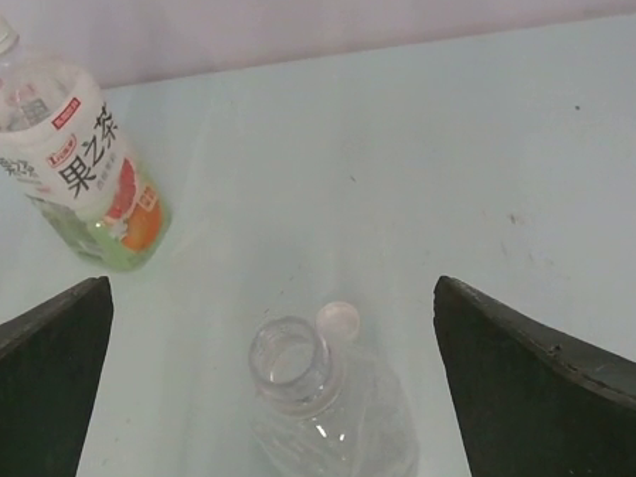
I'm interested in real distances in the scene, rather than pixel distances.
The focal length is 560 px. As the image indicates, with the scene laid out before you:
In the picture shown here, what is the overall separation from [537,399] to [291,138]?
463mm

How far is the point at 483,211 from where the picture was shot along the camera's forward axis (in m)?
0.454

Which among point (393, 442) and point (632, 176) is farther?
point (632, 176)

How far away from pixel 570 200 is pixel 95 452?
0.405 m

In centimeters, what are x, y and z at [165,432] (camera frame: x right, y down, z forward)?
(-10.9, 13.8, 38.7)

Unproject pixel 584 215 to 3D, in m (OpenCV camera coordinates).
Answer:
(0.203, -0.018, 0.438)

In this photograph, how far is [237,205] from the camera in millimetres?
496

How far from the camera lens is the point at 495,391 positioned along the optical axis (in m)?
0.111

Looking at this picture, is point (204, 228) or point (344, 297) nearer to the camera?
point (344, 297)

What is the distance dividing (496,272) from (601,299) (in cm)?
7.0

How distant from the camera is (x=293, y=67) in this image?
23.48 inches

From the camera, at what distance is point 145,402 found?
0.401m

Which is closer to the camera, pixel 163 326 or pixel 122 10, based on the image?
pixel 163 326

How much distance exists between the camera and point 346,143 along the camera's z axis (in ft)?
1.706

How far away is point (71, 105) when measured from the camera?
1.148 feet

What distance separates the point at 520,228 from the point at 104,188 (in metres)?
0.317

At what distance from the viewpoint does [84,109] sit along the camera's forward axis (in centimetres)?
35.9

